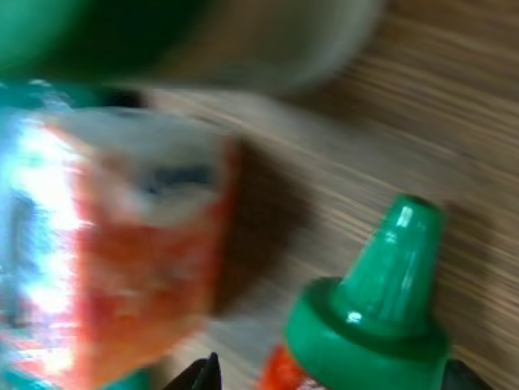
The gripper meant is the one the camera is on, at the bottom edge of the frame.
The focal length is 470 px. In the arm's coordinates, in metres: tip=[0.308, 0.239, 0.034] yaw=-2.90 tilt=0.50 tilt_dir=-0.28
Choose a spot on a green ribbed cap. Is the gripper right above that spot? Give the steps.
Green ribbed cap: pixel (365, 335)
Where the gripper would land: (345, 364)
Gap right in the image ~ 0.002 m
Gap up in the image ~ 0.005 m
Image right, in the arm's axes = (cos(yaw), sin(yaw)) = (cos(-2.90), sin(-2.90)) = (-0.971, -0.239)
Image up, in the arm's axes = (-sin(yaw), cos(yaw)) = (0.239, -0.971)
Move = gap right * image right + gap up * image up = 0.002 * (-0.971, -0.239) + 0.005 * (0.239, -0.971) = (-0.001, -0.005) m
Target = tip + move = (0.308, 0.239) + (-0.001, -0.005) = (0.307, 0.234) m
Distance to move = sqrt((-0.001)**2 + (-0.005)**2) = 0.005 m
Lined up (within 0.02 m)? 0.005 < 0.02, so yes
